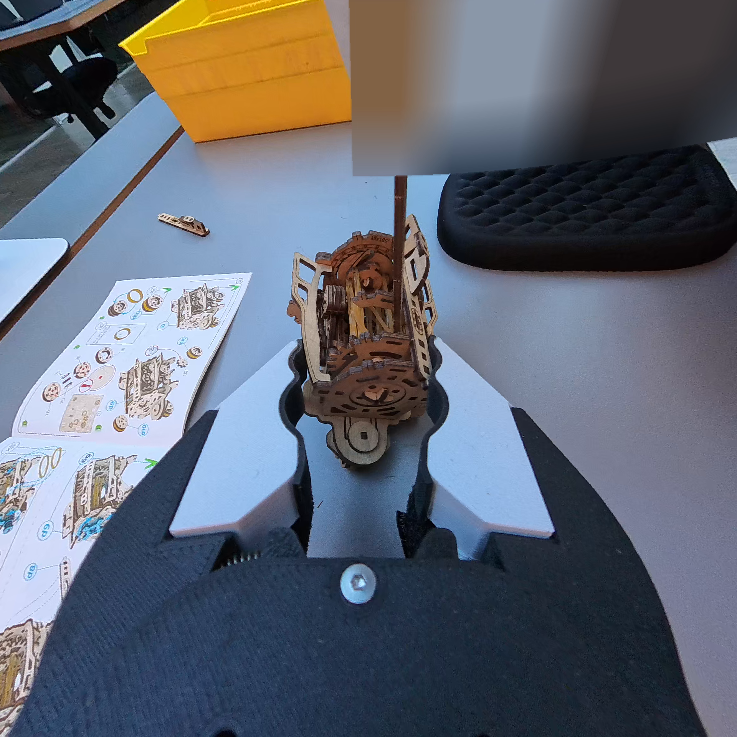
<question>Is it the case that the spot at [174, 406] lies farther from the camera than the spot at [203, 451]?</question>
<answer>yes</answer>
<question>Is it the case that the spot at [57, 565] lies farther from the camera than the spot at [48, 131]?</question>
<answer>no</answer>
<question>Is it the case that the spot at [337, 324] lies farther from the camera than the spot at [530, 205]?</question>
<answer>no</answer>
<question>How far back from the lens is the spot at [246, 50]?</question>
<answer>32.0 centimeters</answer>
